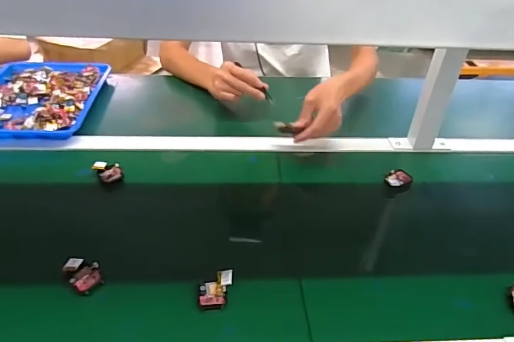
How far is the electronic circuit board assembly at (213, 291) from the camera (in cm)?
53.2
